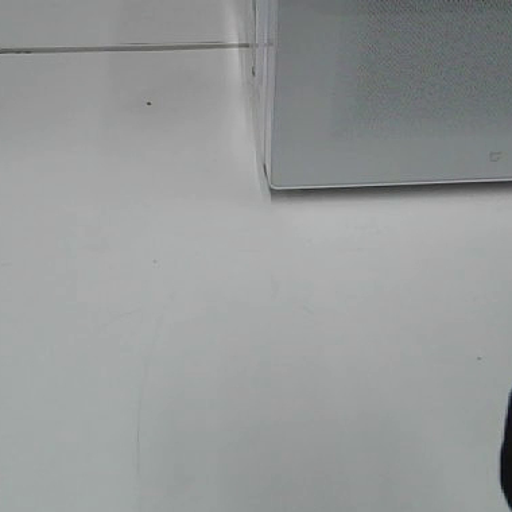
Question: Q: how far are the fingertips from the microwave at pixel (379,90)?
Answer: 38.6 centimetres

